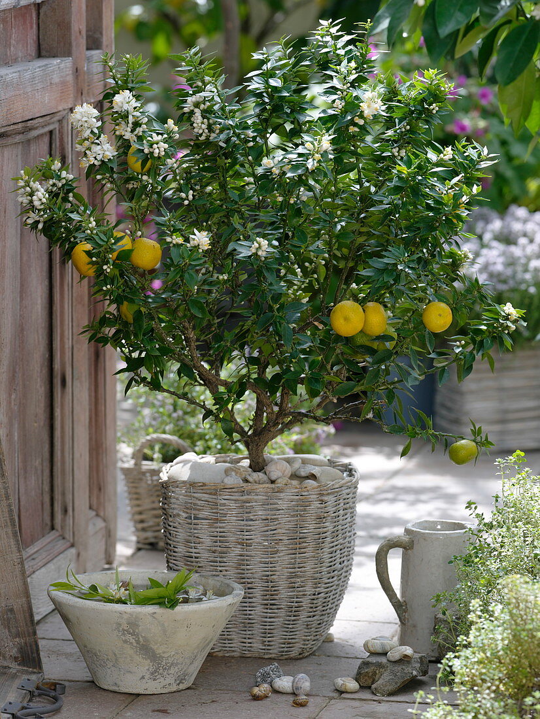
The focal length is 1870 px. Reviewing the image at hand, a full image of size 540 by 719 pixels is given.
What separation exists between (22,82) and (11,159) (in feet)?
0.72

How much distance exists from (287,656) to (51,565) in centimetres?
100

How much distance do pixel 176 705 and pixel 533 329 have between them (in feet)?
20.3

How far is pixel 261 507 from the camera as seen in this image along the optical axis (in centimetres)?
503

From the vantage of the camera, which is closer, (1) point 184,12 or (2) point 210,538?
(2) point 210,538

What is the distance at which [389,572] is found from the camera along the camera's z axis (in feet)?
22.0

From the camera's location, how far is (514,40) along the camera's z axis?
3766 millimetres

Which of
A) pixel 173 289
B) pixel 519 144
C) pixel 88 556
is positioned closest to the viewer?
pixel 173 289

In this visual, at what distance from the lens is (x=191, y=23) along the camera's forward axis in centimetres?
1595

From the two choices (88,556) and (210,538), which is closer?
(210,538)

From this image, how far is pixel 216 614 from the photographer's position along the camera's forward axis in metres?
4.54

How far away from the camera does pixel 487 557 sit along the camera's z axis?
4695mm

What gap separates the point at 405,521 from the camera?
26.2 feet

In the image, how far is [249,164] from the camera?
15.6 feet

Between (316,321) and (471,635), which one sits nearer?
(471,635)

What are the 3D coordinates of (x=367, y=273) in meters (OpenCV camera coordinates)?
(0.23, -0.21, 4.47)

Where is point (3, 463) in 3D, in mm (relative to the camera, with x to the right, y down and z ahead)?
(-686, 269, 4812)

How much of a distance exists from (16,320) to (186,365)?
77 cm

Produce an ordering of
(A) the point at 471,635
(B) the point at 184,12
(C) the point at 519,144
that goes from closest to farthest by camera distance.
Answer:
(A) the point at 471,635, (C) the point at 519,144, (B) the point at 184,12

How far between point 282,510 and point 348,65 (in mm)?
1220

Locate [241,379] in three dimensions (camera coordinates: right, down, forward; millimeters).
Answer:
(-74, 52, 4887)

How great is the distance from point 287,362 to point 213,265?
0.35m

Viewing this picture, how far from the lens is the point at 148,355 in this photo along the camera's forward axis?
15.6ft
